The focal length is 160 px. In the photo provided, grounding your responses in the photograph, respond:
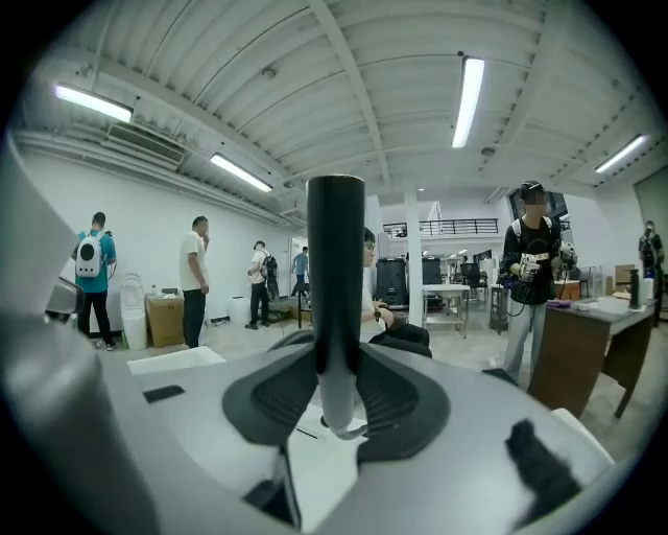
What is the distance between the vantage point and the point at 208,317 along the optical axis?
8.963 feet

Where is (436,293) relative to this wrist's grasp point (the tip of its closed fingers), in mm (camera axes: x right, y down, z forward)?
(1652, 369, 2217)

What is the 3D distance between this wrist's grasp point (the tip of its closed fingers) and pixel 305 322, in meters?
3.368

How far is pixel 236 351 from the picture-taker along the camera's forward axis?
1.805 m

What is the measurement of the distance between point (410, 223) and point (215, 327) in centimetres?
425.0

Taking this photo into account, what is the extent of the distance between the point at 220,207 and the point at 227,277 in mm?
1622

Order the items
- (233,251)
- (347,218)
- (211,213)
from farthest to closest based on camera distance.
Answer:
(233,251) → (211,213) → (347,218)

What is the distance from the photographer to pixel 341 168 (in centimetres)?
265.9

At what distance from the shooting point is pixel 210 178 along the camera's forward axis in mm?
2491

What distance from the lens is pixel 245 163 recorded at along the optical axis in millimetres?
2297

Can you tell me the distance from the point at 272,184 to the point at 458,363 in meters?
4.340

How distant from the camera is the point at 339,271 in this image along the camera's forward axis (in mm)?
82

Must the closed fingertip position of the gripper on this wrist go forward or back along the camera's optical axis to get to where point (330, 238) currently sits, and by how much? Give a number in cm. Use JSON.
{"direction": "back", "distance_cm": 2.8}

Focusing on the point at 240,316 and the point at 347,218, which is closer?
the point at 347,218

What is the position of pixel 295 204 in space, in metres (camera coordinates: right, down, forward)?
(-1.037, -1.609, 3.791)

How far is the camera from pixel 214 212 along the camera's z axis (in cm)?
289.1

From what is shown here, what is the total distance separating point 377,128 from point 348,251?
2.321m

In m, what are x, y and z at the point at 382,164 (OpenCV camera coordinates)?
(0.749, -1.681, 2.259)

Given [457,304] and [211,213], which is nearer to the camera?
[457,304]

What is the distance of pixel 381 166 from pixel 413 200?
34.71 inches

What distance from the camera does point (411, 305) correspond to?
8.273 ft

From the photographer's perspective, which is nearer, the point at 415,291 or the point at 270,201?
the point at 415,291

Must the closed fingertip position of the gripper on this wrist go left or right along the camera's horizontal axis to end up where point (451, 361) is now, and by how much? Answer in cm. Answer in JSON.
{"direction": "right", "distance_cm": 134.2}

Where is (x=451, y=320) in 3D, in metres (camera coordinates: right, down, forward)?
(1.858, 0.855, 2.156)

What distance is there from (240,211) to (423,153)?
160.62 inches

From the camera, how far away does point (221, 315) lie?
303.8 cm

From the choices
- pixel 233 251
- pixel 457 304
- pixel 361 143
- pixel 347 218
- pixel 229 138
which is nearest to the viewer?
pixel 347 218
